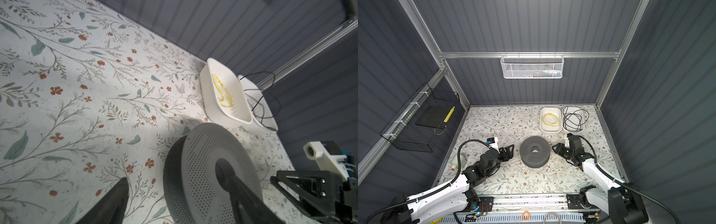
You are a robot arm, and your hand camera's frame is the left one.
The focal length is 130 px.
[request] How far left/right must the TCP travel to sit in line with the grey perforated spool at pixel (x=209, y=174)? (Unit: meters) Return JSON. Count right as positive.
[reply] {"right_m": 0.053}
